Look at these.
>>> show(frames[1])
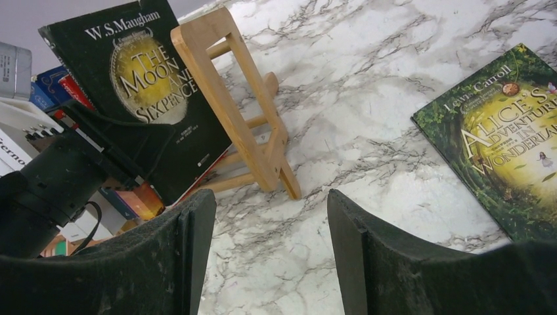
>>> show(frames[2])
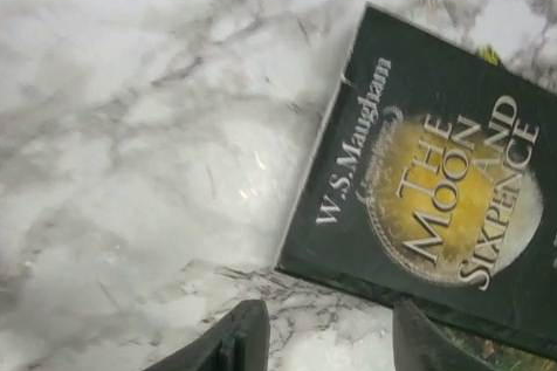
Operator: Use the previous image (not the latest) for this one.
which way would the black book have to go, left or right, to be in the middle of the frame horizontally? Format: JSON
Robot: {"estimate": "right"}
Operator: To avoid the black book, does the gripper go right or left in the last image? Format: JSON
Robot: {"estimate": "left"}
